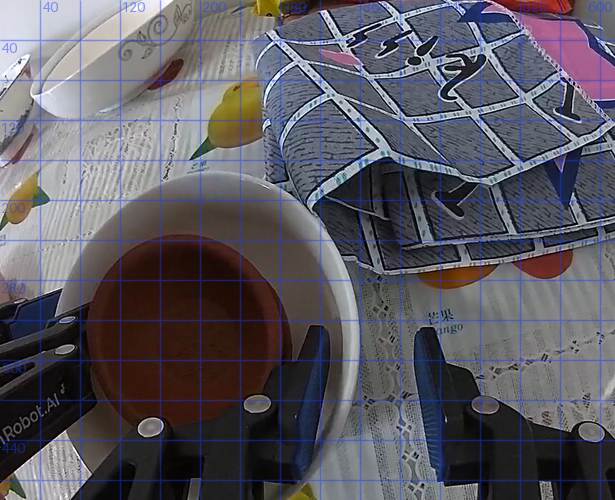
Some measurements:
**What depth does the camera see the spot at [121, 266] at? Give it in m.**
0.119 metres

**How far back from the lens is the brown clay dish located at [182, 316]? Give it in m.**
0.129 metres

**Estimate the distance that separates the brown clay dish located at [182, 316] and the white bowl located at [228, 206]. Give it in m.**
0.045 metres

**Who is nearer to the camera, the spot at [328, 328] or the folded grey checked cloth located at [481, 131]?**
the spot at [328, 328]

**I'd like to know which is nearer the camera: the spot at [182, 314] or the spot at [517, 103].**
the spot at [182, 314]

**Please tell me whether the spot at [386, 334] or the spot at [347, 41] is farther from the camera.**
the spot at [347, 41]

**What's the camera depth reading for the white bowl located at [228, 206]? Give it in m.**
0.131 metres

